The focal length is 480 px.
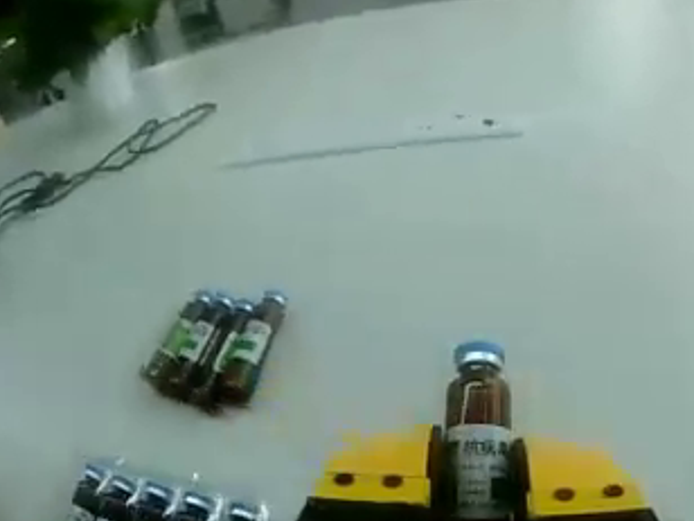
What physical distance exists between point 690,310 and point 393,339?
0.504ft

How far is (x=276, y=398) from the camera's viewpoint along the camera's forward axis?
0.239 meters

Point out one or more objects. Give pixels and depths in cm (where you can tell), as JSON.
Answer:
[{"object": "black cable", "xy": [84, 168]}, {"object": "small brown medicine bottle", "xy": [476, 427], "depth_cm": 10.1}, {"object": "clear strip", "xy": [377, 140]}]

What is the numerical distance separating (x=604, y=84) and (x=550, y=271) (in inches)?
10.83

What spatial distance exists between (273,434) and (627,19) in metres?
0.697

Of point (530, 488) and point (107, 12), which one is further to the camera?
point (107, 12)

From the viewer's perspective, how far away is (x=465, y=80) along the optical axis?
48.1cm

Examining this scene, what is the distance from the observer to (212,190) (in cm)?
43.8

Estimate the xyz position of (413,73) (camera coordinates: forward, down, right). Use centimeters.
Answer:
(53.4, -22.1, 7.2)

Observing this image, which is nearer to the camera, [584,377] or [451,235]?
[584,377]

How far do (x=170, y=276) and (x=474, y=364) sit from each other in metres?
0.289

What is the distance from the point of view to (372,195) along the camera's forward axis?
0.354m

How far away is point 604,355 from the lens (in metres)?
0.194

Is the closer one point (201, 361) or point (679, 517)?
point (679, 517)

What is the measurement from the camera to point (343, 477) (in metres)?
0.091

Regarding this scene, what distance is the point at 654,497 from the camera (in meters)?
0.139

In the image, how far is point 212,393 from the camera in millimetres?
242

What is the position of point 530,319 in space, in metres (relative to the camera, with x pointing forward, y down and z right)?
(0.226, 0.031, 0.090)
